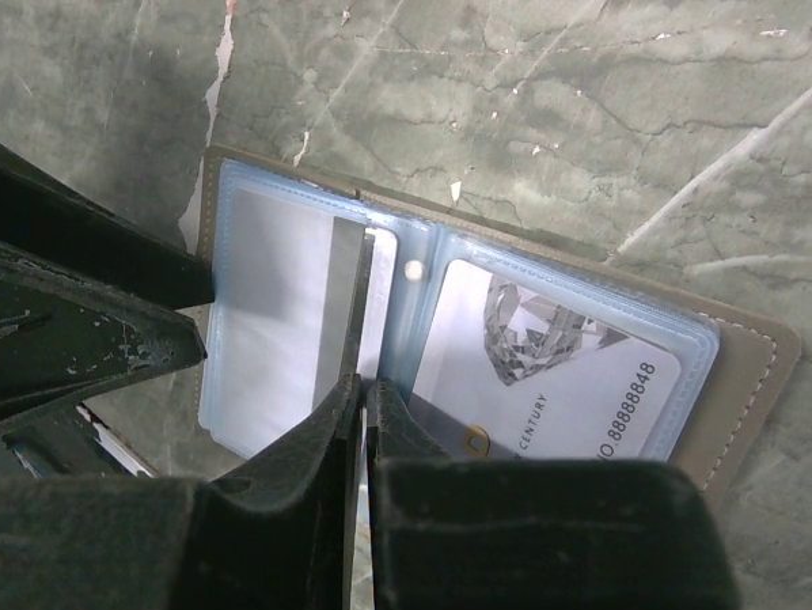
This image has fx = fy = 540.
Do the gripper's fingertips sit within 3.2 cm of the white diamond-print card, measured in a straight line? no
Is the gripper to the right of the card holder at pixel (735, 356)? no
